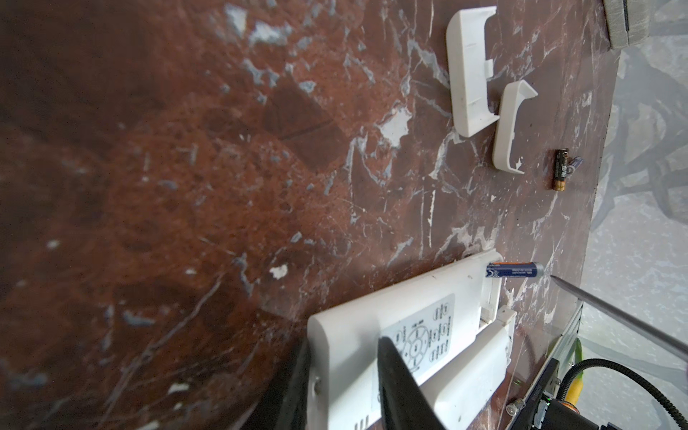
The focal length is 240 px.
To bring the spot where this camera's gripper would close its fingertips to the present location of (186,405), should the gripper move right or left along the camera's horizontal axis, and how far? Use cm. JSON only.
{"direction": "left", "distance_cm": 4.7}

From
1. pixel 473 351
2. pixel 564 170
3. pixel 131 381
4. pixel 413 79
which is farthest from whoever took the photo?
pixel 564 170

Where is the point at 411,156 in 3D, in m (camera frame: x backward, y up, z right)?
(-0.120, 0.027, 0.034)

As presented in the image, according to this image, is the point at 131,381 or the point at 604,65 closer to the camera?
the point at 131,381

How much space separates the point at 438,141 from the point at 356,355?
0.11 meters

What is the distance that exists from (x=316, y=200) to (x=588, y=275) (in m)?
0.71

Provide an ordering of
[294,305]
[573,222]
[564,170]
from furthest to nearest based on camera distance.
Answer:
[573,222], [564,170], [294,305]

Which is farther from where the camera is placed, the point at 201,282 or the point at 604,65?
the point at 604,65

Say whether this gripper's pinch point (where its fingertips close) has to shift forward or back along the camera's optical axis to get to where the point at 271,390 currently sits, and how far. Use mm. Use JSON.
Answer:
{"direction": "back", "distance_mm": 27}

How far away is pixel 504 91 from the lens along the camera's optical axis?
6.34 inches

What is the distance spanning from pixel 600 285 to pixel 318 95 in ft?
2.38

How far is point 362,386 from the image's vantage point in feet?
0.31

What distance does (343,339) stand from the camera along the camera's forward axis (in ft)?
0.28

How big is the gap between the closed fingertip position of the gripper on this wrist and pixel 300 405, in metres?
0.02

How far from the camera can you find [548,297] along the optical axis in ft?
1.12

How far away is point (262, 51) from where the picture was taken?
73 millimetres

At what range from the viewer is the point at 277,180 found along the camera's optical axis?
81 mm

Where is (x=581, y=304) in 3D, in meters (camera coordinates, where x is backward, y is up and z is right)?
(-0.531, -0.187, 0.525)

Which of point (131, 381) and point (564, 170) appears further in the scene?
point (564, 170)

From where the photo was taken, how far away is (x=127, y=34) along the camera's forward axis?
0.181 feet

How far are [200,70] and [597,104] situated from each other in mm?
520

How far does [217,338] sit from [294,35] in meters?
0.09

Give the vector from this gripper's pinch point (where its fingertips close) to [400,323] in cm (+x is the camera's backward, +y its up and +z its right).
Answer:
(-1.0, 0.7, 2.6)

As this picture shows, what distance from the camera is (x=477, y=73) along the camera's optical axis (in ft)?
0.45

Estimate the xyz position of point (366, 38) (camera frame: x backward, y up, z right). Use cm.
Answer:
(-9.4, 6.4, 0.9)

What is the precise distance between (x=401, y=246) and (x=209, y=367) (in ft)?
0.30

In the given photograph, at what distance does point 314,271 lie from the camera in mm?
95
